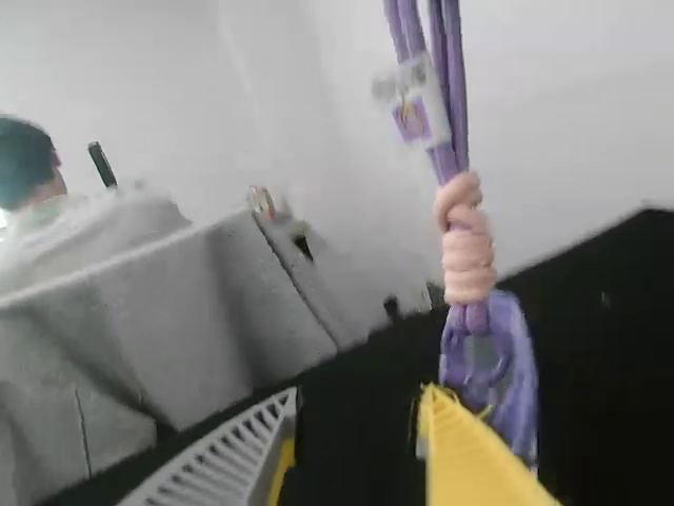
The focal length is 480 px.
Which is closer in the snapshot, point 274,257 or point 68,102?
point 274,257

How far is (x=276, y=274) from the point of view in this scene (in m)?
0.741

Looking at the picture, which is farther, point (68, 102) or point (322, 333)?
point (68, 102)

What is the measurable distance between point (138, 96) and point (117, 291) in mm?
1646

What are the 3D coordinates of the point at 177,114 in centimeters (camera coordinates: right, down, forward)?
(-65.0, -58.8, 210.7)

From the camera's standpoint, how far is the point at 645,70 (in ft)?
2.812

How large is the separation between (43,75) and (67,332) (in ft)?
5.943

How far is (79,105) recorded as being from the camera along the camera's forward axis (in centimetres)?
207.4

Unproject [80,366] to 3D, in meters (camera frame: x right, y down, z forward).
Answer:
(-0.344, 0.165, 0.675)

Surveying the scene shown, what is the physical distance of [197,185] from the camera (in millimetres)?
2184

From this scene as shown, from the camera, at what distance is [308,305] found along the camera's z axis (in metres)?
0.763

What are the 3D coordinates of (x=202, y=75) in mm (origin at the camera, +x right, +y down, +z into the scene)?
(-532, -749, 2080)

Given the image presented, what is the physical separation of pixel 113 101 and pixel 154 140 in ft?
0.747

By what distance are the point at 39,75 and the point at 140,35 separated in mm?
465

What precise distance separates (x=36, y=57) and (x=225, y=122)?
81.8 centimetres

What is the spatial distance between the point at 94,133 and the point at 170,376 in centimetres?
174.4

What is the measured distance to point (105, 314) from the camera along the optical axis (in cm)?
68.3

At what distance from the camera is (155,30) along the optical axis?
201.7 centimetres

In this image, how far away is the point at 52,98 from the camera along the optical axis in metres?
2.059

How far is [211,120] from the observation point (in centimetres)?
212.9

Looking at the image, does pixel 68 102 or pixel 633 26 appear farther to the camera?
pixel 68 102
